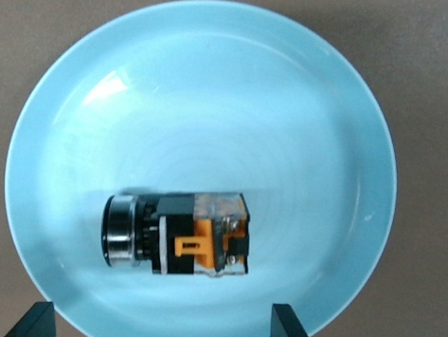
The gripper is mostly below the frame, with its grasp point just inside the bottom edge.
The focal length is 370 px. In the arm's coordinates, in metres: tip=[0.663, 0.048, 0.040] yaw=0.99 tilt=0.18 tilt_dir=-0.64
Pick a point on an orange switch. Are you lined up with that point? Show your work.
Orange switch: at (175, 234)
Where the gripper would land: (167, 278)
Gap right in the picture ≈ 0.006 m
Gap up in the picture ≈ 0.041 m
Picture right, in the arm's axes = (cos(yaw), sin(yaw)) = (cos(0.99), sin(0.99)) = (0.549, 0.836)
Picture up, in the arm's axes = (-sin(yaw), cos(yaw)) = (-0.836, 0.549)
Move = gap right * picture right + gap up * picture up = 0.006 * (0.549, 0.836) + 0.041 * (-0.836, 0.549) = (-0.031, 0.028) m
Goal = tip + move = (0.663, 0.048) + (-0.031, 0.028) = (0.632, 0.076) m
Distance to move = sqrt((-0.031)^2 + 0.028^2) = 0.042 m
Lined up (within 0.02 m)? 0.042 >= 0.02, so no
